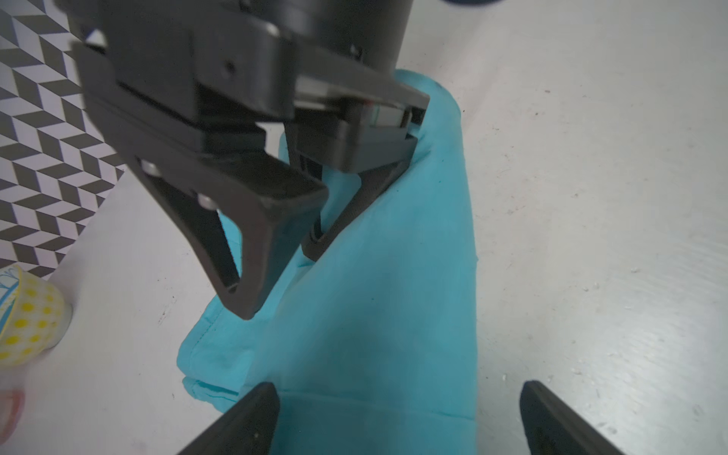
Operator: Looking through the gripper camera, what's the vertical distance between the gripper's aim line and the cloth @ [390, 281] in centimeters? Digits only. Use signs: + is down.
Robot: -2.2
Operator: Depth estimate for the cloth @ [390, 281], please. Measure in centimeters. Digits only.
Robot: 11.1
Operator: How far laterally do the gripper fingers have to travel to be aligned with the cloth @ [390, 281] in centimeters? Digits only. Use signs: + is right.
Robot: +0.6
